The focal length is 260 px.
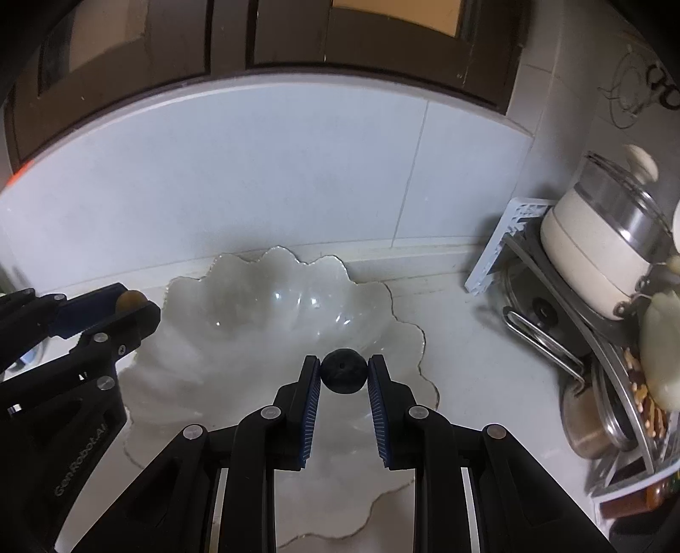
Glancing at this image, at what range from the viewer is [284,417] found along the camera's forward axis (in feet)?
0.25

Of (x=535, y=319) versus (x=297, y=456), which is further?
(x=535, y=319)

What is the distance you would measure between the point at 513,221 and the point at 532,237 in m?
0.04

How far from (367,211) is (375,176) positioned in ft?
0.15

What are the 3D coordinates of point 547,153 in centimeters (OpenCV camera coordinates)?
(31.0, -21.1, 26.6)

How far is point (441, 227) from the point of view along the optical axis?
1.121 feet

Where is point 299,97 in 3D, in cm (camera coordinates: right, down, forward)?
(-3.8, -16.8, 17.8)

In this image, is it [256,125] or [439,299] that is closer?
[256,125]

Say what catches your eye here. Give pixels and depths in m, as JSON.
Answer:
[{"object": "dark round fruit", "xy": [343, 371], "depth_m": 0.113}]

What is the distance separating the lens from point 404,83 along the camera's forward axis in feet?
0.76

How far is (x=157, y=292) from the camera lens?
0.27m

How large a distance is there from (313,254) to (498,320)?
287 millimetres

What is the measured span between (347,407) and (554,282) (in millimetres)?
258

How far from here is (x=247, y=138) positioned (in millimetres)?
194

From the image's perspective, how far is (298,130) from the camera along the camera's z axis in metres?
0.20

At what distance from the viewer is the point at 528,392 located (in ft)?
0.88

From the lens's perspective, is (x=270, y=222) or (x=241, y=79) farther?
(x=270, y=222)

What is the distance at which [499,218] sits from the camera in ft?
1.16
